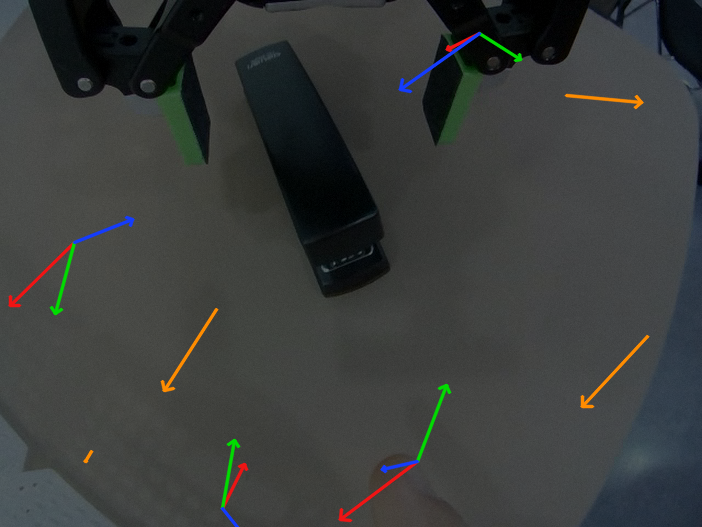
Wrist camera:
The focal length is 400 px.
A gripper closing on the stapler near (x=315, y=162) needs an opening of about 1.0 in.
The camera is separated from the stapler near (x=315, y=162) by 5.3 in.
